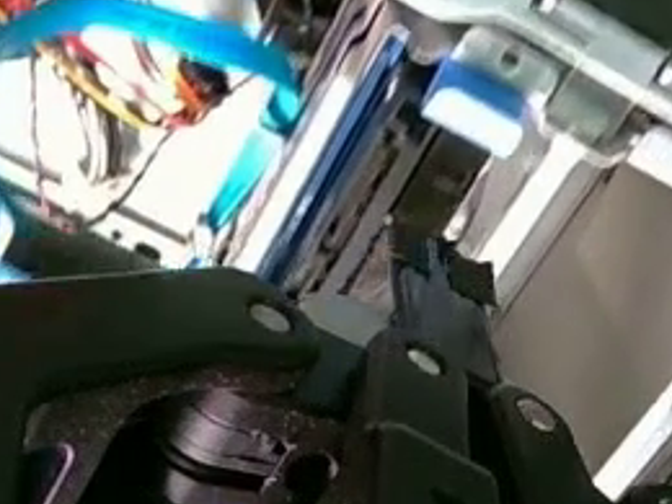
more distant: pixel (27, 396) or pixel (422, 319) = pixel (422, 319)
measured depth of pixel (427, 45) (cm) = 17.4
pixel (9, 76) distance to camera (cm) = 32.8
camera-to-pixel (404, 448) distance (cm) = 9.5
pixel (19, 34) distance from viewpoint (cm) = 17.7
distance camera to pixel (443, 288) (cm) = 14.7
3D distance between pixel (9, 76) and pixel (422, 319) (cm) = 23.0
